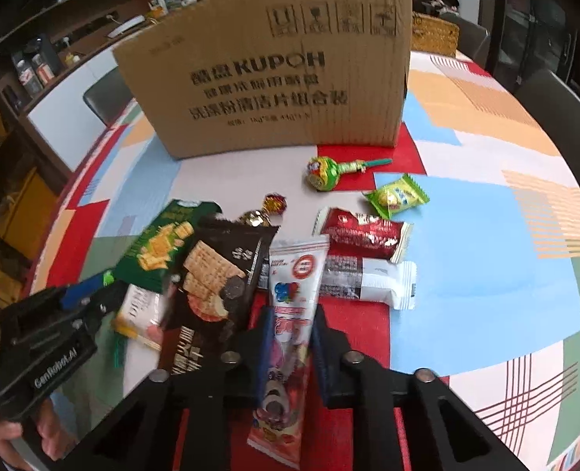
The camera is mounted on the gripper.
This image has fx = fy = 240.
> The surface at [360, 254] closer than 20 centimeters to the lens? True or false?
True.
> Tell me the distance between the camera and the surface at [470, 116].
21.9 centimeters.
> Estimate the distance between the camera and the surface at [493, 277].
12.5 centimeters.
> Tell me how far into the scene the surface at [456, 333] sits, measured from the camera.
11.4 centimeters.
